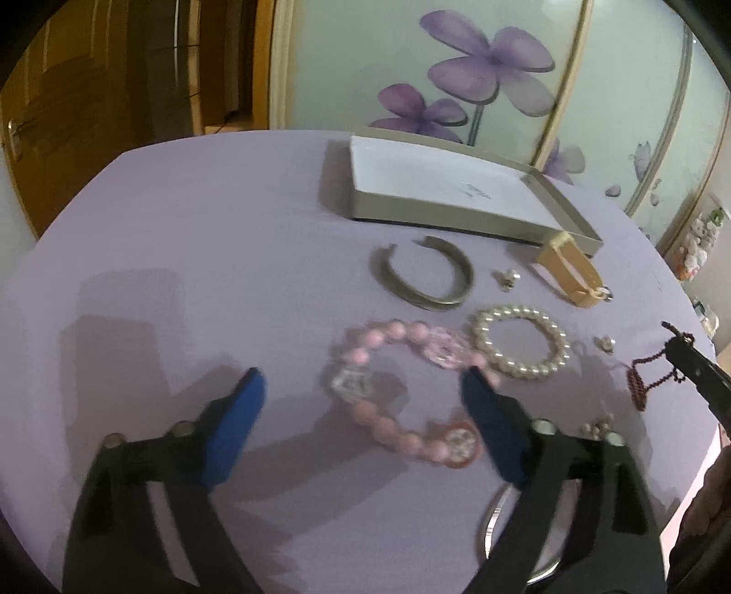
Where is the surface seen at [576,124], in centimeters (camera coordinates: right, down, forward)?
(74.2, -61.0, 62.5)

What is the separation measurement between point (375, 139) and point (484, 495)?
15.17 inches

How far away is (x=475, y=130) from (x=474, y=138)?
0.028 metres

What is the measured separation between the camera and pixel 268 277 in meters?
0.172

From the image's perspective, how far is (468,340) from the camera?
16.3 centimetres

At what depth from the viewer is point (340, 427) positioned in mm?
120

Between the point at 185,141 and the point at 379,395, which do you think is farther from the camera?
the point at 185,141

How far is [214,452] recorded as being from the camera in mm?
62

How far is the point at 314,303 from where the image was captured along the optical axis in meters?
0.164

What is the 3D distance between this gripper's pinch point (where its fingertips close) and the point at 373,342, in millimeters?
23

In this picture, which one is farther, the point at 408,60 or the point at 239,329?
the point at 408,60

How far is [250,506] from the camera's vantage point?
0.293ft

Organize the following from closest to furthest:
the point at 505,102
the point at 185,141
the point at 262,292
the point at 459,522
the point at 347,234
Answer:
the point at 459,522 → the point at 262,292 → the point at 347,234 → the point at 185,141 → the point at 505,102

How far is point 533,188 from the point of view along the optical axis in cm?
35.2

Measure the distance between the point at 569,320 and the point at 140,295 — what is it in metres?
0.325

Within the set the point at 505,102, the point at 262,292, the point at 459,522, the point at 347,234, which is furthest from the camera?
the point at 505,102

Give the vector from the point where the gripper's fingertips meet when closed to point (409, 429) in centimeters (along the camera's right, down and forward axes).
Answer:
(2.2, 2.8, -0.6)

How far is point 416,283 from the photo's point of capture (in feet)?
0.610

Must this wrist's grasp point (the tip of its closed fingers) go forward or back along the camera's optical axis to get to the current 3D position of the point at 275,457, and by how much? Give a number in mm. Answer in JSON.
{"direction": "back", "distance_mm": 24}

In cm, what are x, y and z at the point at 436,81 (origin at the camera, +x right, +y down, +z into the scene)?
(18.7, -56.9, 55.5)

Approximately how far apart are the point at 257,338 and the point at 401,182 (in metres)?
0.217

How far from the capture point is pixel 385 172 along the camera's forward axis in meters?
0.284

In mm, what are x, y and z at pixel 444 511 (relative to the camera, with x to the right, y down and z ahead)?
(37, 98, 98)

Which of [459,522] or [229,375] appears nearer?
[459,522]

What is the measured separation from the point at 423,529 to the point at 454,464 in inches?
1.42

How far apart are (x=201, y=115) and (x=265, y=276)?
2.918 m

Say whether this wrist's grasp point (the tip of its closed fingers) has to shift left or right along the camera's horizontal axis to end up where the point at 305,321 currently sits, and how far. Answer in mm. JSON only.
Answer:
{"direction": "left", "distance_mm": 33}
